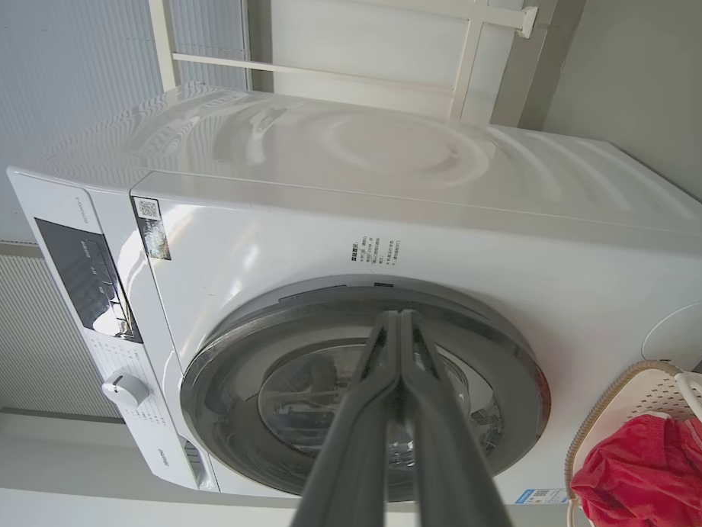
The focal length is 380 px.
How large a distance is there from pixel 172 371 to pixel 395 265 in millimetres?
347

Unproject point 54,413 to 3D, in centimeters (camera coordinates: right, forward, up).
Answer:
(-205.2, 262.5, -104.0)

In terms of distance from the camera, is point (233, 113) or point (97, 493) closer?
point (233, 113)

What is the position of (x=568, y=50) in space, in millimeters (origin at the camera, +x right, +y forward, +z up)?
(583, 977, 574)

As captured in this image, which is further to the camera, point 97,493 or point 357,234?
point 97,493

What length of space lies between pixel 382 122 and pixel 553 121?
0.619m

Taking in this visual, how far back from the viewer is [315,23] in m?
1.253

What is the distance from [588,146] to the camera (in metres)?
0.717

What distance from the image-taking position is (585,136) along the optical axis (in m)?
0.859

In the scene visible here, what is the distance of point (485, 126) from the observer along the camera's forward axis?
2.515 ft

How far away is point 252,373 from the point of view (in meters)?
0.481

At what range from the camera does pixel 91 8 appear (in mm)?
1431

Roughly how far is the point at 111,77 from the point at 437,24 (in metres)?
1.225

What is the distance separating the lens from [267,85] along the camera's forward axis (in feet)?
4.530

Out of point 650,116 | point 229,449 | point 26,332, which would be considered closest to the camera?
point 229,449

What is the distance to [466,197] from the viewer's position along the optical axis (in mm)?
430

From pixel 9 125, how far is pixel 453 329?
2.083 meters

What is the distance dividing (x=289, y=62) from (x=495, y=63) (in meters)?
0.691

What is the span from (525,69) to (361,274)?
1027mm

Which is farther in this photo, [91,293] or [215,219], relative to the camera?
[91,293]

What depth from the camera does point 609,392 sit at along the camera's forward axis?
1.566 ft

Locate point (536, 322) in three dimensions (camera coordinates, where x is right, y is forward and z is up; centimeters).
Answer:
(22.6, 43.3, -7.3)

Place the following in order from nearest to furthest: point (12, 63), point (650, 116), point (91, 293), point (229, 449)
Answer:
point (91, 293), point (229, 449), point (650, 116), point (12, 63)
